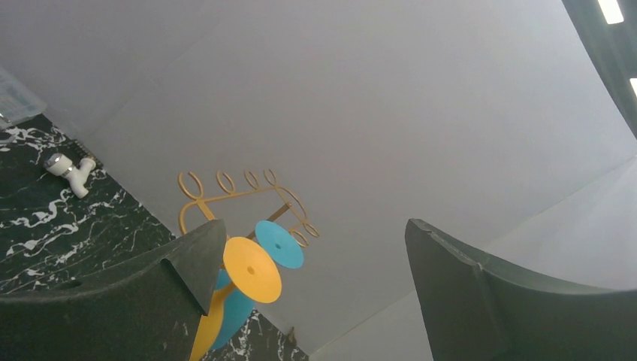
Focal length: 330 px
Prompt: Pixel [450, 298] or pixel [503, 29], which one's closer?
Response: pixel [450, 298]

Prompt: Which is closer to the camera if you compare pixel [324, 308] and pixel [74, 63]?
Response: pixel [74, 63]

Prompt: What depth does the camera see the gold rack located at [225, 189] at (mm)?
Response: 739

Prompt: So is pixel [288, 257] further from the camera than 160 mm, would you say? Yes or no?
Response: Yes

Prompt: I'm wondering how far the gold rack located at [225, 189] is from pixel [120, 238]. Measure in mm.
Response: 229

